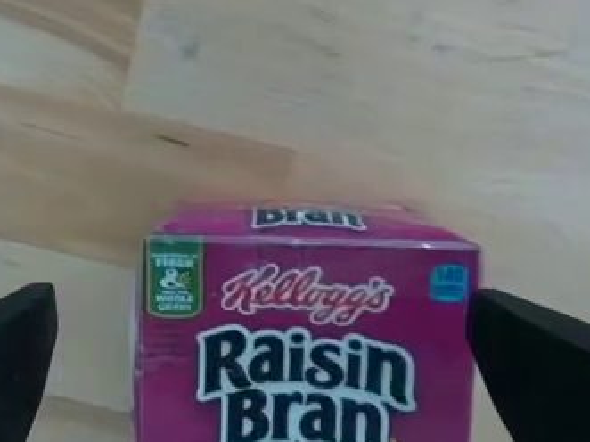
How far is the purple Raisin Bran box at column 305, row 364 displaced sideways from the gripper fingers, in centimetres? Maybe 1.0 centimetres to the right.
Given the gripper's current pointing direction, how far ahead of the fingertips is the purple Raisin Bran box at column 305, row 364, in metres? Estimated 0.010 metres.
